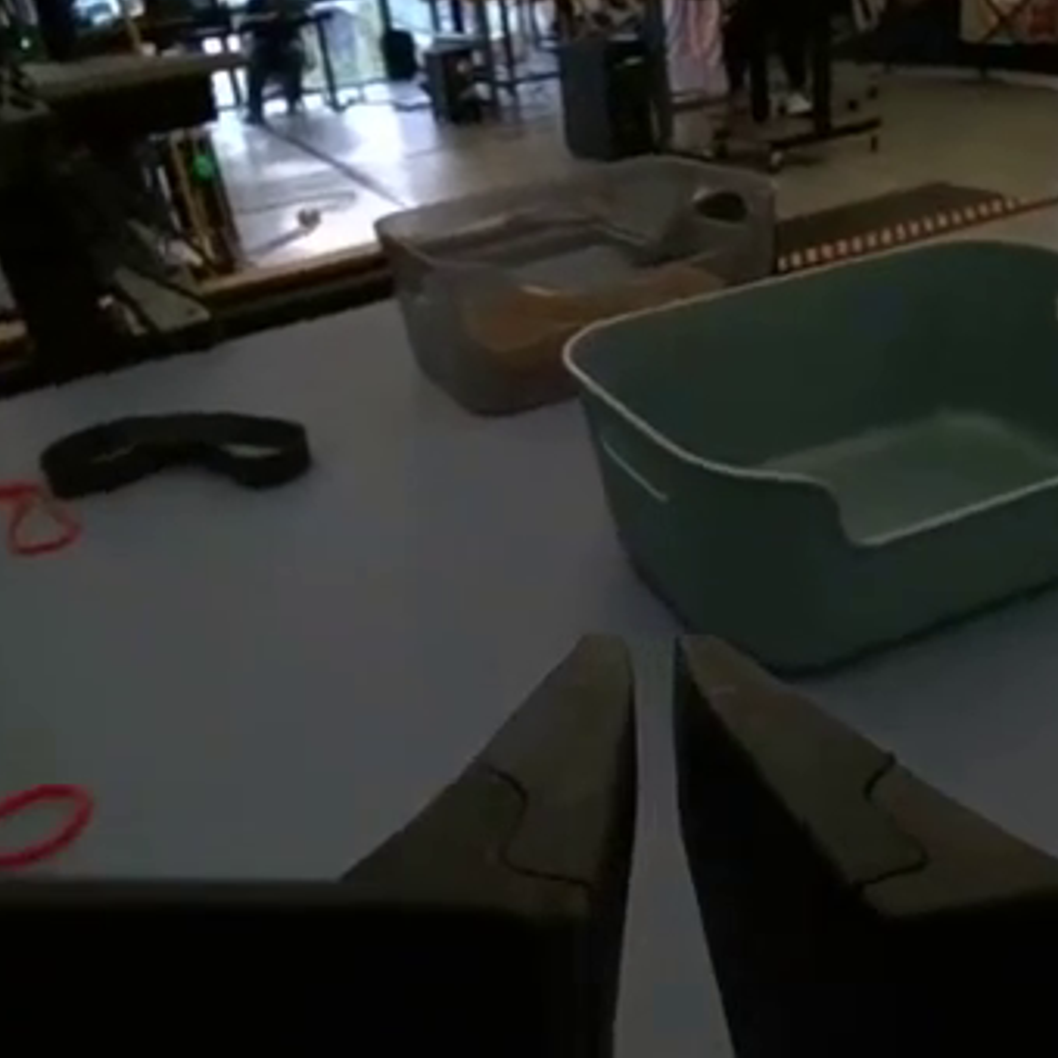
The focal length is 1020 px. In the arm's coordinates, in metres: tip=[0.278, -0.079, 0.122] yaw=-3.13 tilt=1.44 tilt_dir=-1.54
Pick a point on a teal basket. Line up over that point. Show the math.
Teal basket: at (928, 452)
Going straight down, the gripper lands: below the image
Error right in the image ≈ 0.125 m
Error up in the image ≈ 0.294 m
Image right, in the arm's axes = (cos(yaw), sin(yaw)) = (cos(-3.13), sin(-3.13)) = (-1.000, -0.012)
Image up, in the arm's axes = (-sin(yaw), cos(yaw)) = (0.012, -1.000)
Move = error right * image right + error up * image up = 0.125 * (-1.000, -0.012) + 0.294 * (0.012, -1.000) = (-0.121, -0.295) m
Goal = tip + move = (0.278, -0.079) + (-0.121, -0.295) = (0.157, -0.374) m
Distance to move = sqrt((-0.121)^2 + (-0.295)^2) = 0.319 m
Lined up already (within 0.02 m)? 0.319 >= 0.02, so no
